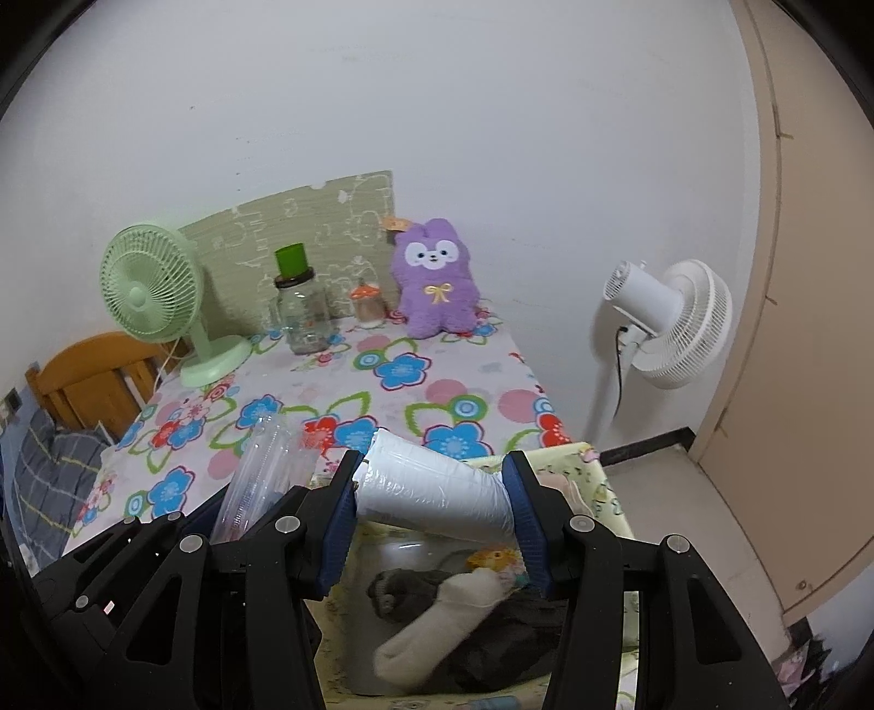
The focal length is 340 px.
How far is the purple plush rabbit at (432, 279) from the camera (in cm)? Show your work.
Physical size ≈ 12.3 cm
Edges: (400, 286), (470, 271)
Size in the image = √((470 - 400)² + (286 - 271)²) = 72 px
Depth = focal length × physical size / size in the image = 340 × 12.3 / 72 = 58.1 cm
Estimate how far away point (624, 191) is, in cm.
57.8
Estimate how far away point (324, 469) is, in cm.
34.2
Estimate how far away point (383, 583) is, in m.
0.19
